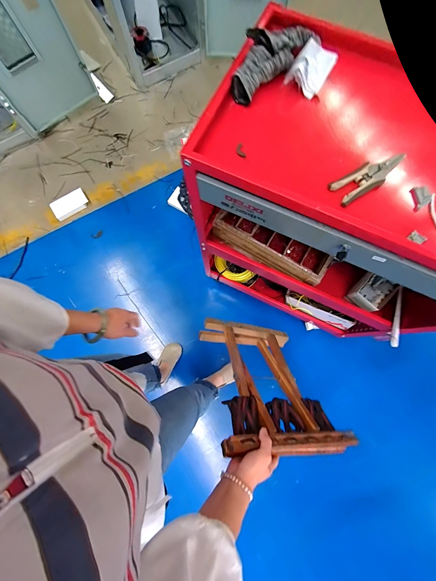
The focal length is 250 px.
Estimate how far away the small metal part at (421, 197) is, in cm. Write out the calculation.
Edge pixels: (413, 187), (419, 210)
Real size parallel to the image plane ≈ 4.4 cm
Apparent size = √((419 − 413)² + (210 − 187)²) = 24 px
Depth = focal length × real size / apparent size = 250 × 4.4 / 24 = 45.8 cm
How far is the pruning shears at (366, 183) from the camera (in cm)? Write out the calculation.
Edge pixels: (332, 191), (399, 154)
Real size parallel to the image plane ≈ 14.4 cm
Apparent size = √((399 − 332)² + (191 − 154)²) = 77 px
Depth = focal length × real size / apparent size = 250 × 14.4 / 77 = 46.8 cm
